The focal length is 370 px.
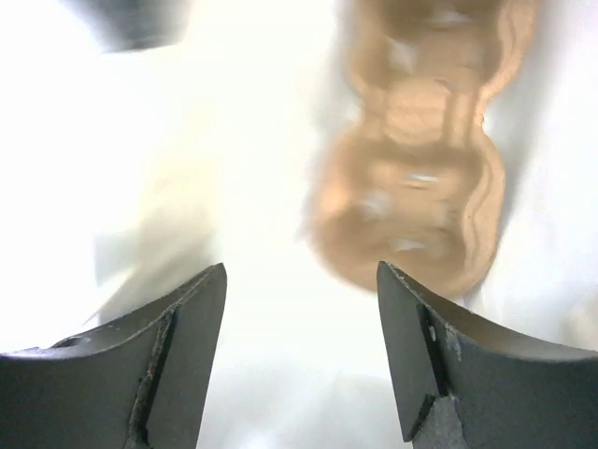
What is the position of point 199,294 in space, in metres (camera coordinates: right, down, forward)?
(-0.032, 0.021, 0.113)

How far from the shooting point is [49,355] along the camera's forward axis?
5.5 centimetres

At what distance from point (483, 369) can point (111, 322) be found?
82mm

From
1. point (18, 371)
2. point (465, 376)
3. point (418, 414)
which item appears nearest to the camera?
point (18, 371)

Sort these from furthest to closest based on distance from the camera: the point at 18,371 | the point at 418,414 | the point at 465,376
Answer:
the point at 418,414 → the point at 465,376 → the point at 18,371

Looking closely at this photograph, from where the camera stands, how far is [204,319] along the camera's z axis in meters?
0.12

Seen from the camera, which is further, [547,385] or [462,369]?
[462,369]

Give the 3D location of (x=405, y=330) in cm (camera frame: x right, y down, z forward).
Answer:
(3.0, 3.1, 10.9)

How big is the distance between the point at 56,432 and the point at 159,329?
32 millimetres

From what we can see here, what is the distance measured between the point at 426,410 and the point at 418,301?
0.089ft

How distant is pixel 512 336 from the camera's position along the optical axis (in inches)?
3.13

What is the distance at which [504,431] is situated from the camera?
6.0cm

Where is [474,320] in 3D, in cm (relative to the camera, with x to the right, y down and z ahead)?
(4.2, 2.3, 9.0)

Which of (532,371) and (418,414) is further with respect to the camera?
(418,414)

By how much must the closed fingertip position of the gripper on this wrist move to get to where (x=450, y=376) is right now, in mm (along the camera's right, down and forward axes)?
(32, 13, -73)

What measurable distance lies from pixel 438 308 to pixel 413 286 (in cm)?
1.9

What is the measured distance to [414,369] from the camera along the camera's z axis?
101mm

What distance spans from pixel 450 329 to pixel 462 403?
1.6cm

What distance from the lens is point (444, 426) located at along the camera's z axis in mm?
80

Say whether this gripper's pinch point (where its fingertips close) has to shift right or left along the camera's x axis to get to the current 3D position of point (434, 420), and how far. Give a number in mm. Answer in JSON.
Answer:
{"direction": "right", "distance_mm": 32}

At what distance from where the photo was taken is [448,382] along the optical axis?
78 millimetres

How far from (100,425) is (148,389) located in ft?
0.05

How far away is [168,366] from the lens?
8.7cm

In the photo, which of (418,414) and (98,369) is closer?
(98,369)

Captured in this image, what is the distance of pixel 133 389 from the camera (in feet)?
0.23

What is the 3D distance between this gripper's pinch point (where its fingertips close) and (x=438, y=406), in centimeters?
7.7
